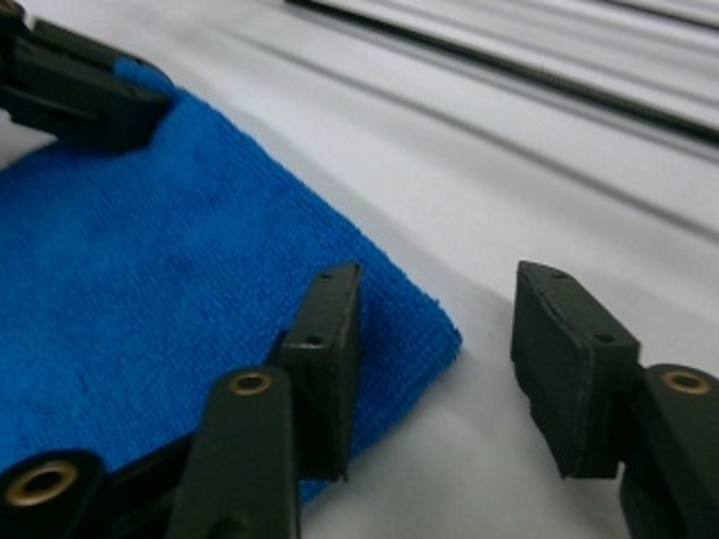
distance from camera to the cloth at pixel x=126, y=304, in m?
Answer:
0.127
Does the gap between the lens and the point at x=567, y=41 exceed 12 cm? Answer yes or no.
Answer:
yes
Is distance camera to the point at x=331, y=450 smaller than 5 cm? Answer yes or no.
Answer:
no
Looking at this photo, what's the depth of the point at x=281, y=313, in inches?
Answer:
4.2
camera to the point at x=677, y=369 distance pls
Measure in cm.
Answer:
6.6
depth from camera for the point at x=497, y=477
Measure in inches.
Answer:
4.0
